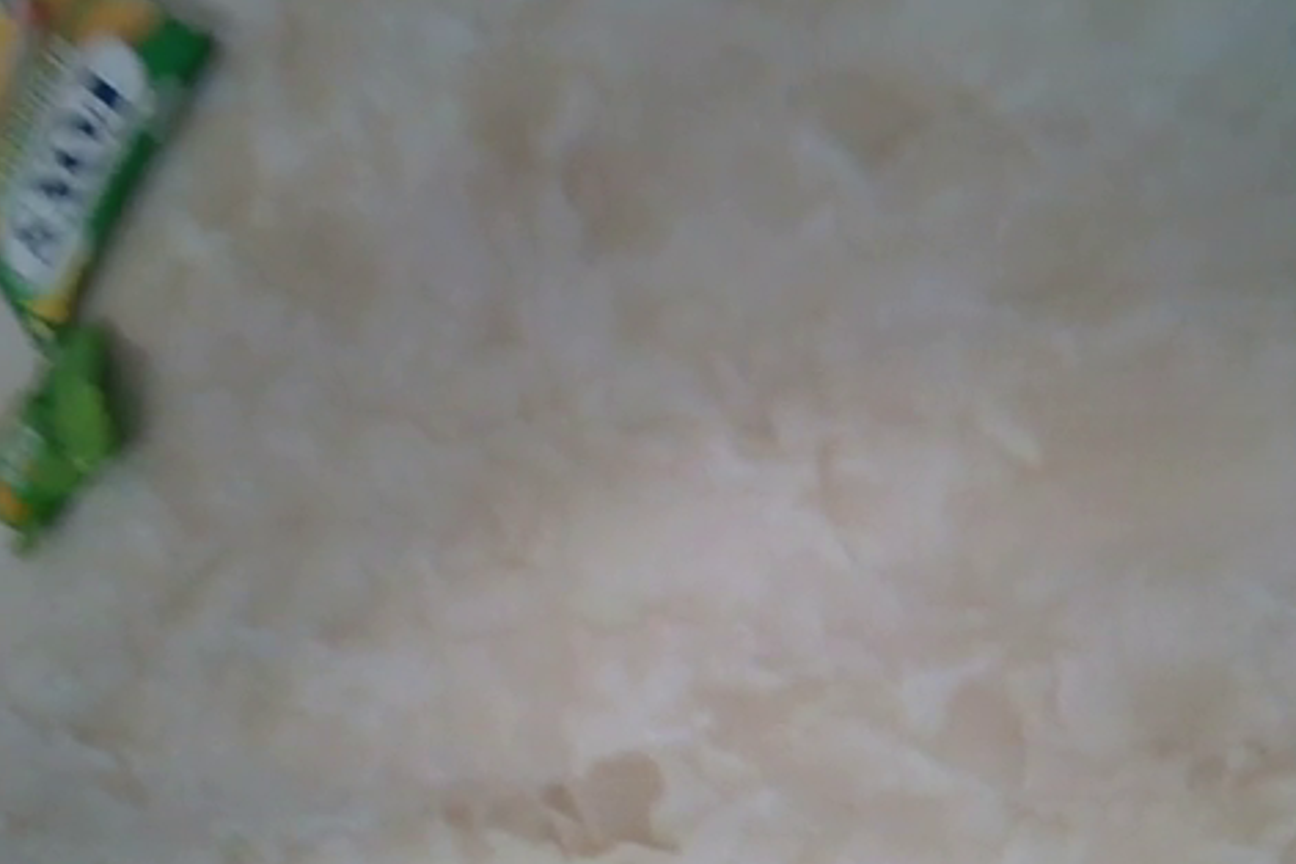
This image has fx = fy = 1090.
the snack packet @ column 61, row 430 span:
73 millimetres
lens-to-snack packet @ column 61, row 430 distance:
390 millimetres
